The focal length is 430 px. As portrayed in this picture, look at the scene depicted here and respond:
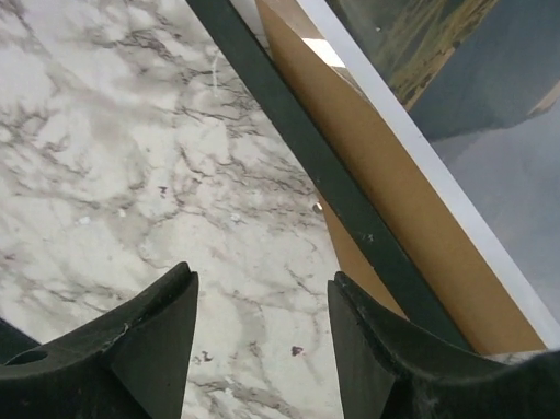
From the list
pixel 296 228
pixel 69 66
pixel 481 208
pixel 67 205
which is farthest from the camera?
pixel 67 205

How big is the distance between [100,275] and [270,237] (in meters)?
0.167

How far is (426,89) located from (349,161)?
5.8 cm

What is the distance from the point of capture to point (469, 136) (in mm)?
231

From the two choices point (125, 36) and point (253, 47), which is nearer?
point (253, 47)

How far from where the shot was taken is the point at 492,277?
9.52 inches

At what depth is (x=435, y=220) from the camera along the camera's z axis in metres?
0.247

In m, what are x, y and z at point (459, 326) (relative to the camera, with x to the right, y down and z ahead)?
(0.108, 0.071, 0.255)

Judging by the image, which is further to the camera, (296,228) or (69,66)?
(69,66)

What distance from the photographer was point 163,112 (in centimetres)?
30.4

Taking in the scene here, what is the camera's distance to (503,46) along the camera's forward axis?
0.709 feet

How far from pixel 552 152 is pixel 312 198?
133 mm

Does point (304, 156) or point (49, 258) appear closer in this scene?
point (304, 156)

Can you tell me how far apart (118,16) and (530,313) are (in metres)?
0.324

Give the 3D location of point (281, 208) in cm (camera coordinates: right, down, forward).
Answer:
(0.1, -0.1, 28.7)

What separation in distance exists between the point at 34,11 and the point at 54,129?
8.8 cm

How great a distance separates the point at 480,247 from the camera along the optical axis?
24.1 centimetres

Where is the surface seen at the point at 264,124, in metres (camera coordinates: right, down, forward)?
(-0.010, -0.055, 0.278)

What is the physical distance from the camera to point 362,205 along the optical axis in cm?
24.4

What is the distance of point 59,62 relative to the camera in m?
0.328

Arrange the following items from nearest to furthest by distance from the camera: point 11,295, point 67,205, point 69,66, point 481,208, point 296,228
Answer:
point 481,208 < point 296,228 < point 69,66 < point 67,205 < point 11,295

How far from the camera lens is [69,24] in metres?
0.317

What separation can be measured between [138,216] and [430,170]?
0.710ft
